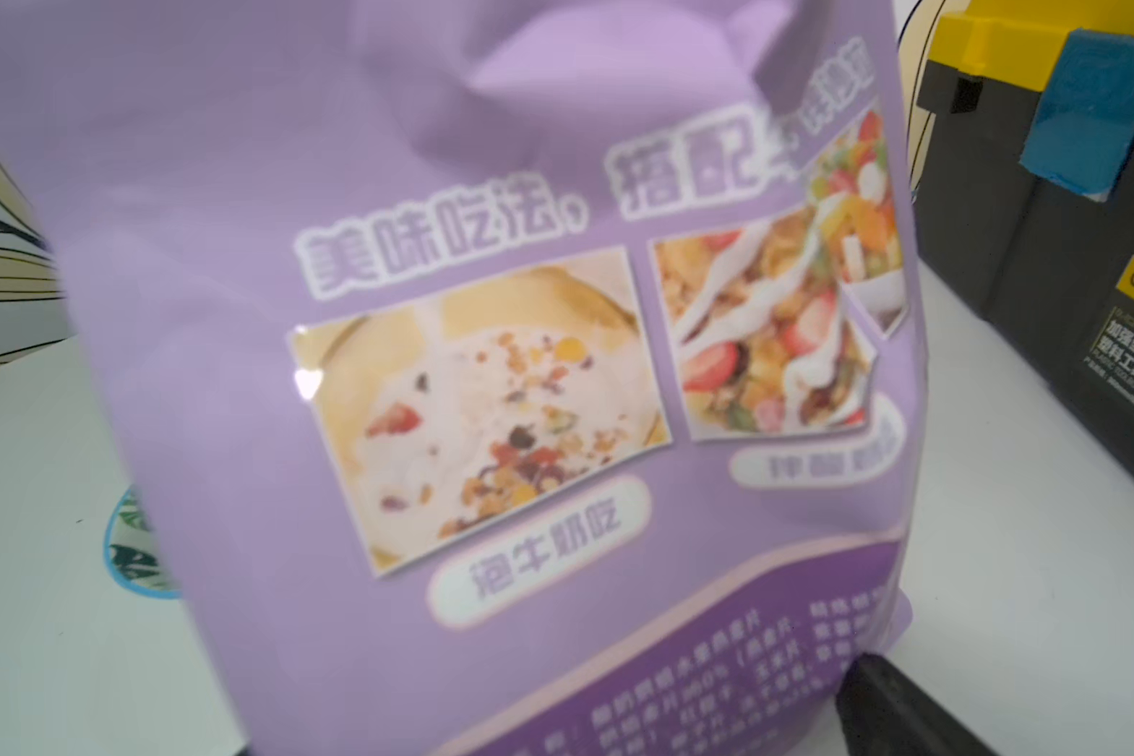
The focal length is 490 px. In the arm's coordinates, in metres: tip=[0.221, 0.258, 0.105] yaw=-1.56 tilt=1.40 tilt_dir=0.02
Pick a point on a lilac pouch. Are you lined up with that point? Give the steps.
Lilac pouch: pixel (485, 247)
Going straight down, the gripper lands at: (614, 679)
Error right in the image ~ -0.009 m
Error up in the image ~ 0.009 m
Image right, in the arm's axes = (cos(yaw), sin(yaw)) = (cos(-1.56), sin(-1.56)) = (0.011, -1.000)
Image up, in the arm's axes = (-sin(yaw), cos(yaw)) = (1.000, 0.011)
Move = error right * image right + error up * image up = -0.009 * (0.011, -1.000) + 0.009 * (1.000, 0.011) = (0.009, 0.009) m
Target = tip + move = (0.221, 0.258) + (0.009, 0.009) = (0.230, 0.267) m
Distance to move = sqrt(0.009**2 + 0.009**2) = 0.013 m
Lined up (within 0.02 m)? 0.013 < 0.02, so yes
